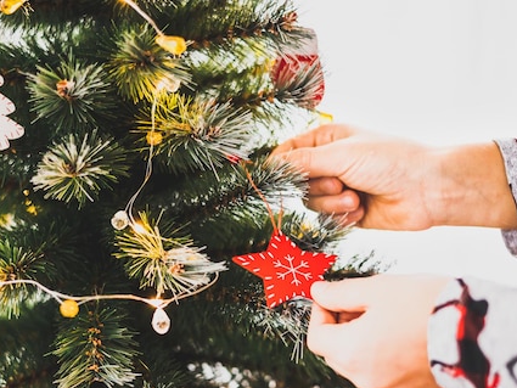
How long is the red star ornament at (286,269) in actual size? Use cm. Just the number. 6.4
Depth of the red star ornament at (286,269) from the viewer? Use cm. Just the number. 64.4
